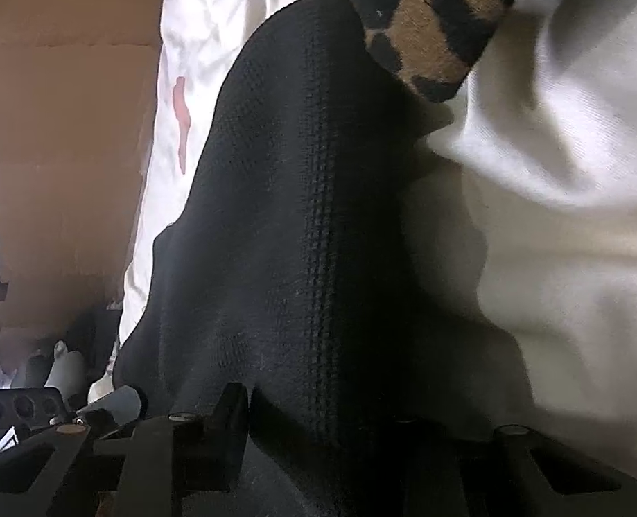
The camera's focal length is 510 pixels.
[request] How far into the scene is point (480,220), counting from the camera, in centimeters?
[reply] It's 11.7 cm away.
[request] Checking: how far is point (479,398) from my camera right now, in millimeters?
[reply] Roughly 118 mm from the viewpoint.
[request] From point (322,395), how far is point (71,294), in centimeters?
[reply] roughly 88.1 cm
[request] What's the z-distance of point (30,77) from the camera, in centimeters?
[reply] Close to 45.2 cm.
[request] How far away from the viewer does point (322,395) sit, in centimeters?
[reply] Maybe 9.0 cm.
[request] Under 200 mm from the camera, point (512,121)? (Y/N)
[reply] Y
